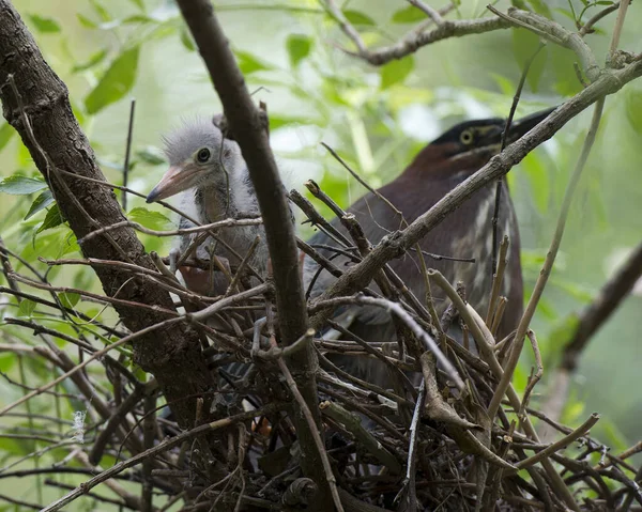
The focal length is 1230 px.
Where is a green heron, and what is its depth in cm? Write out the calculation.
Position in the image: (441, 239)
Edge pixels: (340, 363), (544, 111)
Size in the image = √((544 − 340)² + (363 − 111)²) = 324 px
Real size ≈ 28.7 cm
Depth = focal length × real size ÷ size in the image = 1230 × 28.7 ÷ 324 = 109.0 cm
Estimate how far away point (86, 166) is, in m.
0.769
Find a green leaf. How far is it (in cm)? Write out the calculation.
Position in the image: (113, 81)
Edge pixels: (89, 112), (138, 47)
Size in the image = √((138 − 89)² + (112 − 47)²) = 81 px
Real size ≈ 6.7 cm
Depth = focal length × real size ÷ size in the image = 1230 × 6.7 ÷ 81 = 101.7 cm
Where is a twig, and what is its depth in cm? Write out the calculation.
Position in the image: (546, 265)
Edge pixels: (491, 416), (604, 102)
Size in the image = √((604 − 491)² + (416 − 102)²) = 334 px
Real size ≈ 20.9 cm
Depth = focal length × real size ÷ size in the image = 1230 × 20.9 ÷ 334 = 77.0 cm
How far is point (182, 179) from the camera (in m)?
0.944
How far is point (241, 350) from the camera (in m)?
0.781
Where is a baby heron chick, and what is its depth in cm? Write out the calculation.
Position in the image: (211, 199)
Edge pixels: (192, 122), (224, 291)
Size in the image = √((224 − 192)² + (291 − 122)²) = 172 px
Real size ≈ 13.5 cm
Depth = focal length × real size ÷ size in the image = 1230 × 13.5 ÷ 172 = 96.5 cm
